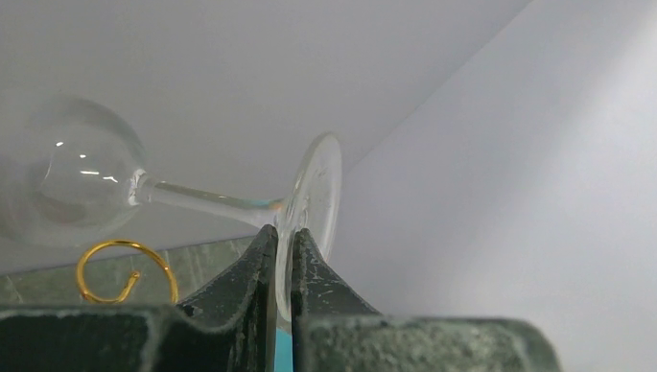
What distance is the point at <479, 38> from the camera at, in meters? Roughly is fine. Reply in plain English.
The range from the camera to the point at <479, 38> is 0.77 meters.
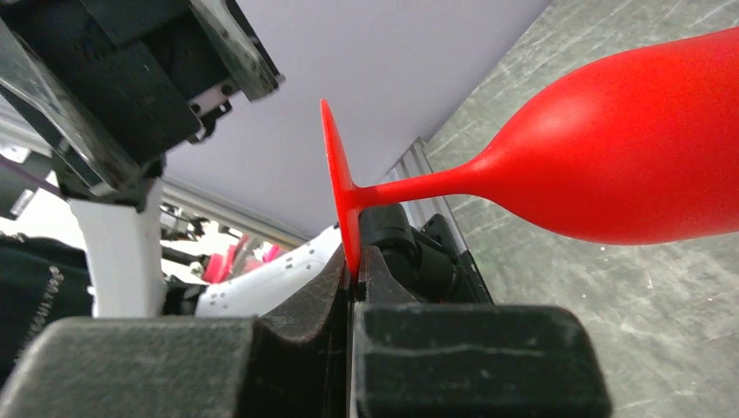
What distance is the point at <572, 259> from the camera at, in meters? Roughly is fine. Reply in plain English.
The range from the camera to the point at <572, 259> is 0.35 meters.
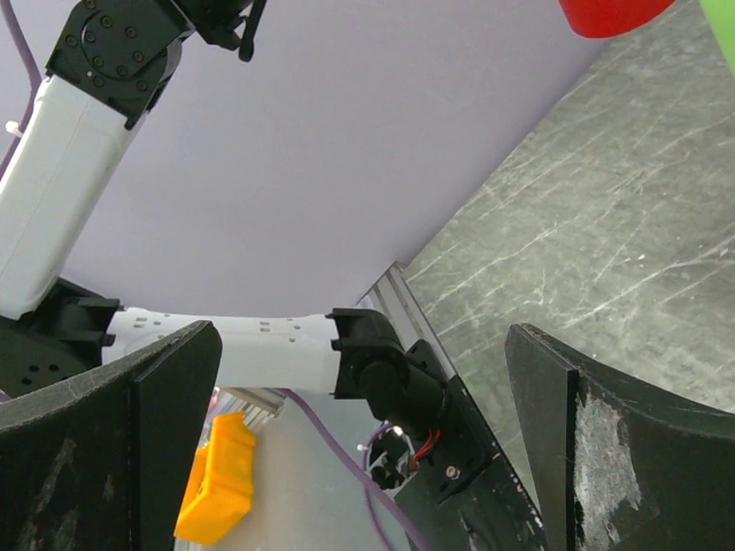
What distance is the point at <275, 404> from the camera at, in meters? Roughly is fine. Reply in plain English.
The range from the camera to the point at <275, 404> is 0.82 meters.
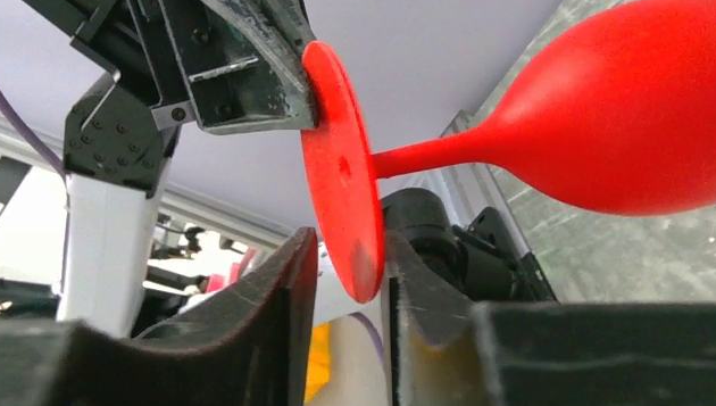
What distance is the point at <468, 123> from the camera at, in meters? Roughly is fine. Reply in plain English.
The range from the camera to the point at <468, 123> is 0.65 meters.
